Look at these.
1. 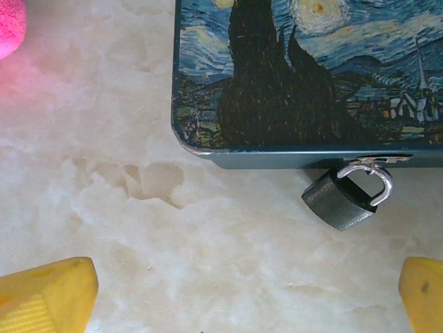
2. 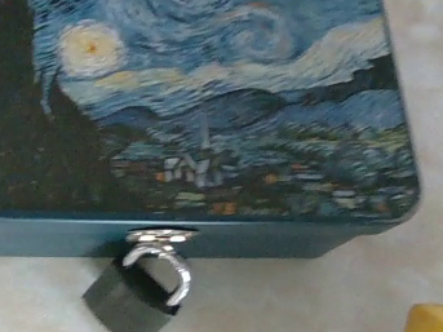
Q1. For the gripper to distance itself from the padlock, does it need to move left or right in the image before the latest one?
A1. Left

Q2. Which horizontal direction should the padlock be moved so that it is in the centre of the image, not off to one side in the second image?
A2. Right

